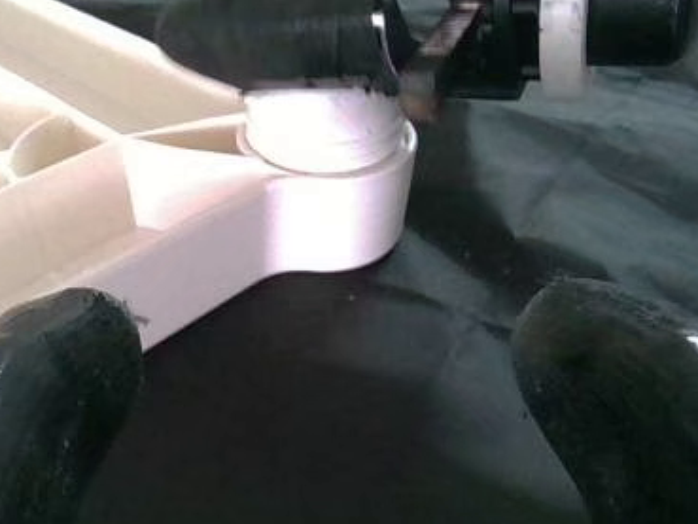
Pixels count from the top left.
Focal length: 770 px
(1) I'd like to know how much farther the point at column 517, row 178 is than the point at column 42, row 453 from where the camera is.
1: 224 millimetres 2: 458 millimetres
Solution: 1
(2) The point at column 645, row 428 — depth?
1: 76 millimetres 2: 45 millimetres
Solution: 1
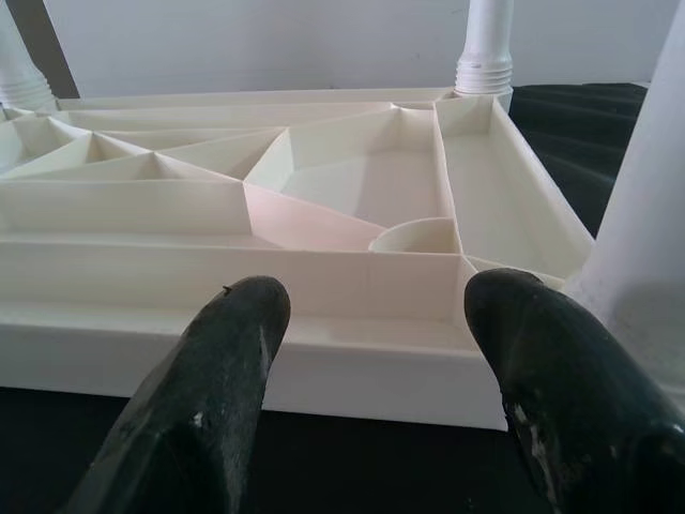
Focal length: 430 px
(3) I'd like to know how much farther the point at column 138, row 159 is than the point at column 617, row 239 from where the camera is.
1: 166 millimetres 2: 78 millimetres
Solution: 1
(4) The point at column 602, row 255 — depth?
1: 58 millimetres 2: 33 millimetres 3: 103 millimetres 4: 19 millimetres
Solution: 3
